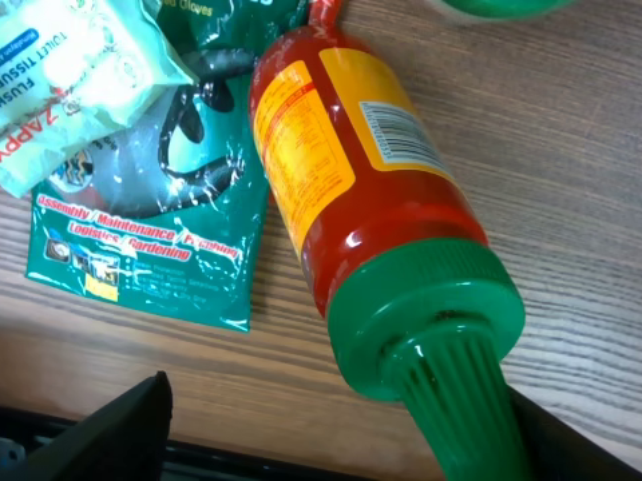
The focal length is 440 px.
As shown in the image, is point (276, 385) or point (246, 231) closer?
point (246, 231)

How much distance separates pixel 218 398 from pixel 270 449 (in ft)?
0.212

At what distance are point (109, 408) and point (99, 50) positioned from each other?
162 millimetres

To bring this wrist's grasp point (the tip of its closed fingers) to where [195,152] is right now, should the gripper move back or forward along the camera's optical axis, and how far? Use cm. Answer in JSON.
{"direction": "forward", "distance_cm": 11.9}

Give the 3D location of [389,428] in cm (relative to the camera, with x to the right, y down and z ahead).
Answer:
(5.2, 14.0, 32.3)

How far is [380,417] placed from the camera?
1.045 feet

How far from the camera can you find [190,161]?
0.709ft

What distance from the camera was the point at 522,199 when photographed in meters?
0.233

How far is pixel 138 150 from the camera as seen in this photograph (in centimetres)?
22.0

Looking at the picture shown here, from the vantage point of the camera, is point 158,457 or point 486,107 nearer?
point 158,457

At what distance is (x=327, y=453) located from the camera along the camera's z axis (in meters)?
0.341

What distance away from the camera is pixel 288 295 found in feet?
0.901

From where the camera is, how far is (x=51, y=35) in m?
0.180

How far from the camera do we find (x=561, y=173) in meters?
0.224

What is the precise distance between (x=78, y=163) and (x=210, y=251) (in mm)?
83

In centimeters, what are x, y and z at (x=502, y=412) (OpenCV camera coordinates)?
(3.4, 3.2, 8.0)

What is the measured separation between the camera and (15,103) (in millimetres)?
189

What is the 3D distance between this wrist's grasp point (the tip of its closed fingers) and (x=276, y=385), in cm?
23.0

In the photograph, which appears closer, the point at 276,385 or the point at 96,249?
the point at 96,249

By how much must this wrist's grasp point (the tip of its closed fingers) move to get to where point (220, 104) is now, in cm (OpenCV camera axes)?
(-4.8, -9.8, 10.8)

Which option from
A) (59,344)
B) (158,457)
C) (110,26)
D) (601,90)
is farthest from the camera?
(59,344)

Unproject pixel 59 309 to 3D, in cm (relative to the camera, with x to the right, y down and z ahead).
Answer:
(-17.8, 4.7, 29.5)

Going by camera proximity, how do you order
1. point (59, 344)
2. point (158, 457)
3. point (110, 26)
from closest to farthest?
point (158, 457)
point (110, 26)
point (59, 344)

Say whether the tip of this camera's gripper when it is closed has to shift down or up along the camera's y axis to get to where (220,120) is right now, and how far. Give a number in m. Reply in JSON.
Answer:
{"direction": "up", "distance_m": 0.091}

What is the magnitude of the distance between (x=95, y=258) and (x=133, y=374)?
0.370 ft

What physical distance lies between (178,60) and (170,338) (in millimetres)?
188

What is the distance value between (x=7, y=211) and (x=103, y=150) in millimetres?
92
